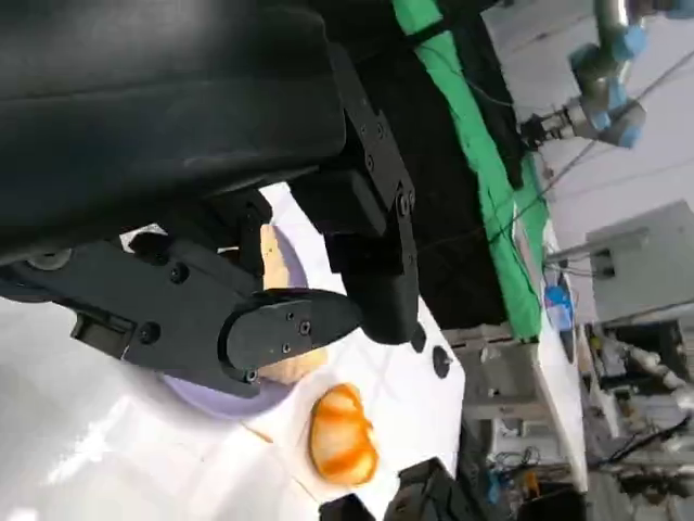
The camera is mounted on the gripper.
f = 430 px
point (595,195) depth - 1932 mm
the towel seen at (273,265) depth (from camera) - 371 mm
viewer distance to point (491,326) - 1090 mm
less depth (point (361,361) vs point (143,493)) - point (143,493)
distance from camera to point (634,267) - 1277 mm
